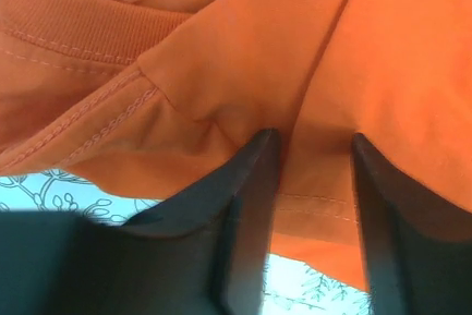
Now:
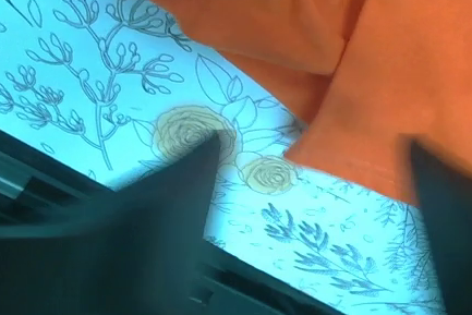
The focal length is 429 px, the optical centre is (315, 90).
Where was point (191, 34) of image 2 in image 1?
[112, 191]
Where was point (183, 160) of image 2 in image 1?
on the gripper
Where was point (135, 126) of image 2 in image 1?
hidden
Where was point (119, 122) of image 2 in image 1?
hidden
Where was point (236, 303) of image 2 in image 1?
out of view
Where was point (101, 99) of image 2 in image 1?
hidden
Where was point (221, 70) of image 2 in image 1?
hidden
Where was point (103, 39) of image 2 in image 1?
[37, 194]
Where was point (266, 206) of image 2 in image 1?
out of view
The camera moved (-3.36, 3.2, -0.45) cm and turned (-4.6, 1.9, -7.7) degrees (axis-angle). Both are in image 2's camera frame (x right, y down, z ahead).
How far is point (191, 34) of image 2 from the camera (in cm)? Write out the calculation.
Same point in image 1: (112, 191)
Lens distortion: small
With the camera's turn undone = (112, 191) rotated by (4.6, -1.9, 7.7) degrees = (88, 128)
Shift in x = 88 - 191 = -103 px
Pixels from centre = 88 - 315 = -227 px
Depth = (focal length * move right - pixels from centre * move ahead) / shift = (429 * (-3.36) - (-227) * (-0.45)) / (-103) = (-1441.44 - 102.15) / (-103) = -1543.59 / (-103) = 15.0 cm
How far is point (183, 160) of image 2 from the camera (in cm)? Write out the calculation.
Same point in image 1: it moves with the camera, so can't triangulate
Estimated depth ~ 11.1 cm
